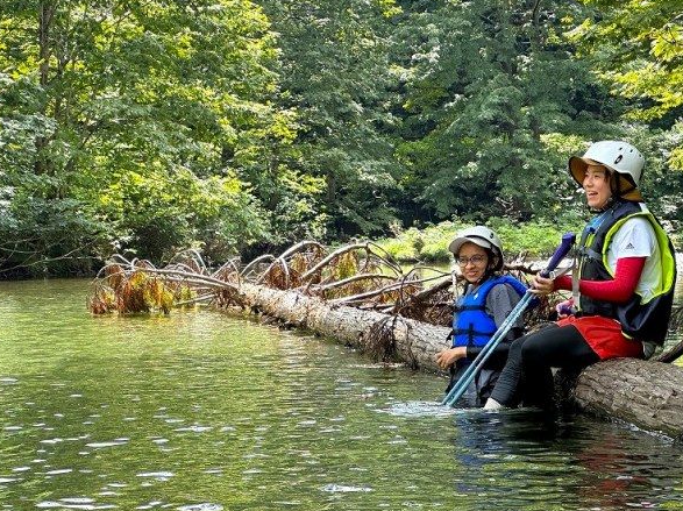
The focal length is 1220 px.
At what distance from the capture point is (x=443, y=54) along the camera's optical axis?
45.4 m

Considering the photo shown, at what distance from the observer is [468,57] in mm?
45289

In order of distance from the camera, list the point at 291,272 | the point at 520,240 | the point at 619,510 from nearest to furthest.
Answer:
the point at 619,510, the point at 291,272, the point at 520,240

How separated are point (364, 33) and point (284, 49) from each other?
3.57 m

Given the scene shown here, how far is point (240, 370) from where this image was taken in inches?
406

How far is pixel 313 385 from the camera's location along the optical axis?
30.4ft

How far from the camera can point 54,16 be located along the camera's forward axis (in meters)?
30.1

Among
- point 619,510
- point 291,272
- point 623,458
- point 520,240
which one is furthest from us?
point 520,240

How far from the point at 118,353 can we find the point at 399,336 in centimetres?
297

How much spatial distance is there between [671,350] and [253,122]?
28.3 metres

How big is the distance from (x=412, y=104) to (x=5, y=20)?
19341mm

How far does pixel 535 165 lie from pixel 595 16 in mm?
5558

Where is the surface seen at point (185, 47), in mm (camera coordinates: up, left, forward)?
(5273, 3947, 31091)

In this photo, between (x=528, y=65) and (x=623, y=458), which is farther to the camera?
(x=528, y=65)

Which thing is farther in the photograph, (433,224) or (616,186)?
(433,224)

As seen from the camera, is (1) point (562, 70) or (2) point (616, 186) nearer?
(2) point (616, 186)

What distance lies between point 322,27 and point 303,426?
36068 millimetres

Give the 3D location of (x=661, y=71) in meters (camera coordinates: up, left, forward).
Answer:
(2.50, -4.35, 16.59)

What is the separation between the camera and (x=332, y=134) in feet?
140

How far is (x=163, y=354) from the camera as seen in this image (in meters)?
11.7

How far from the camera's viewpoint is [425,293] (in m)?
11.0

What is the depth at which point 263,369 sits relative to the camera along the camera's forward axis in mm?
10361

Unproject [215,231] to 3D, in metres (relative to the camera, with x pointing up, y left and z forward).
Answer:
(0.65, 3.36, 32.78)
